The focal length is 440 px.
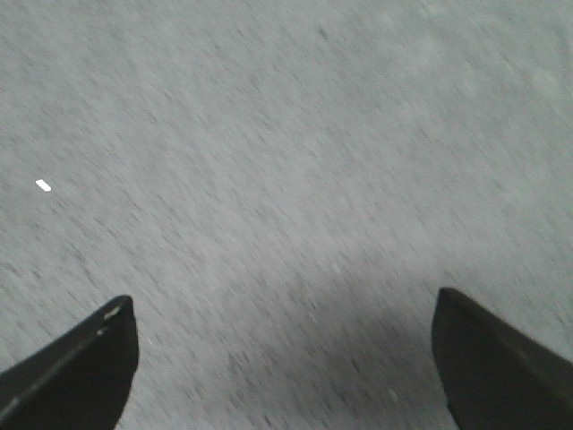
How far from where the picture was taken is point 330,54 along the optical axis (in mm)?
388

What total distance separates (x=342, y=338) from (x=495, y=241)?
0.437ft

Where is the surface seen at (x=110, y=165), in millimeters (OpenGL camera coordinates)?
(-125, 28, -319)

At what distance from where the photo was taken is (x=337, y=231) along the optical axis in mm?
309

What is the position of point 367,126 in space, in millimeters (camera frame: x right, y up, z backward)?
(67, 62, -354)

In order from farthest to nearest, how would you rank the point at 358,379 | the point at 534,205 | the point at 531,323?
the point at 534,205, the point at 531,323, the point at 358,379

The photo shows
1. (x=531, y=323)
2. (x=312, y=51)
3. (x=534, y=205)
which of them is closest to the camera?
(x=531, y=323)

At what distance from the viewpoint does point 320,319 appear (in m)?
0.280

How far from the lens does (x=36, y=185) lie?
0.307m

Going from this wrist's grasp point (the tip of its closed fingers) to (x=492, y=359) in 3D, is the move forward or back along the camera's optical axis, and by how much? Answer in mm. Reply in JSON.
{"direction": "back", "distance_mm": 30}

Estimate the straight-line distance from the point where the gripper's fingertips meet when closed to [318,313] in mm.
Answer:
170

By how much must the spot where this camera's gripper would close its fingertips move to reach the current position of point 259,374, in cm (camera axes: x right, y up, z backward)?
(-1.7, -6.8, -14.5)

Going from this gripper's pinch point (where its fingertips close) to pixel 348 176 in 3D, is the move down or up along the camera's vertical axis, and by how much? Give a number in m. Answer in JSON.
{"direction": "up", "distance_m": 0.053}

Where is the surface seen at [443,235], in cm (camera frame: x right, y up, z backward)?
(11.4, -2.2, -31.4)

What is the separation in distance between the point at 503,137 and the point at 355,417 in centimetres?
24.6

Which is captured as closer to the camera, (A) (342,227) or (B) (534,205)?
(A) (342,227)

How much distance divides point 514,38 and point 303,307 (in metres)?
0.328

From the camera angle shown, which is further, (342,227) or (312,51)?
(312,51)

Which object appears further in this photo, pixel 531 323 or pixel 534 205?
pixel 534 205

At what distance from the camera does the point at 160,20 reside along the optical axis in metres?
0.392

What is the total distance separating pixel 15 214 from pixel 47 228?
0.025 m

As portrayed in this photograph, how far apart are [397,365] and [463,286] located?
0.073 meters

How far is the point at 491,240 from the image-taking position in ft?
1.034

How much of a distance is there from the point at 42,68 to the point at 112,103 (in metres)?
0.068

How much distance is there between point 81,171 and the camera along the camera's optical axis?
0.315 metres

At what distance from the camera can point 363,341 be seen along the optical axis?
27.5 centimetres

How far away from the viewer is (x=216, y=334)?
27.0 cm
